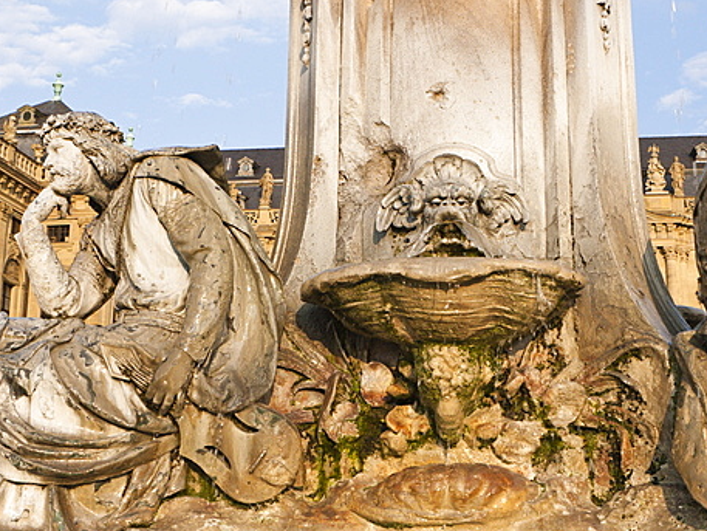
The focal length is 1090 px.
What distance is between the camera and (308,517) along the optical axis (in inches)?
184

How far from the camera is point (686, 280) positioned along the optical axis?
4548 cm

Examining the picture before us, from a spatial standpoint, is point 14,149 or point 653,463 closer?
point 653,463

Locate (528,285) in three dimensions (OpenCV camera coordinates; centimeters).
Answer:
(76, 9, 466)

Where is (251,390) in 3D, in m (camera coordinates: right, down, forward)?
(-0.43, 0.53, 4.71)

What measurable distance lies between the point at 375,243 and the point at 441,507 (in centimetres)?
165

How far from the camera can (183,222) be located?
4.87 metres

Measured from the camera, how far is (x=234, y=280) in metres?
4.84

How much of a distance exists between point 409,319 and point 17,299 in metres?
43.5

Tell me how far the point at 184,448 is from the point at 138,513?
326 millimetres

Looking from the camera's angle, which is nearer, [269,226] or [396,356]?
[396,356]

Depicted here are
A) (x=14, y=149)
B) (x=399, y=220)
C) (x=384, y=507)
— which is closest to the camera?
(x=384, y=507)

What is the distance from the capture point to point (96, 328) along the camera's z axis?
4595 millimetres

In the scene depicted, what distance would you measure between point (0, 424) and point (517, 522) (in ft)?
6.89

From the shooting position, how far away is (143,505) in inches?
175

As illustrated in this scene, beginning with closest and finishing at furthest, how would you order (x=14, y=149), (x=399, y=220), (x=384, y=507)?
(x=384, y=507)
(x=399, y=220)
(x=14, y=149)

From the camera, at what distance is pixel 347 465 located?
501cm

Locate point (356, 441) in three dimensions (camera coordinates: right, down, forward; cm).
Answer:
(2, 81, 507)

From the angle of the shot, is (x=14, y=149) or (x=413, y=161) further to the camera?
(x=14, y=149)

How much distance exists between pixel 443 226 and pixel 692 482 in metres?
1.70

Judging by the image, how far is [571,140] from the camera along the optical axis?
5870 mm

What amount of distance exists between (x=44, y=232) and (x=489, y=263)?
2.11 metres

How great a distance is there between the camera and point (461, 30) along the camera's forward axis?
6084mm
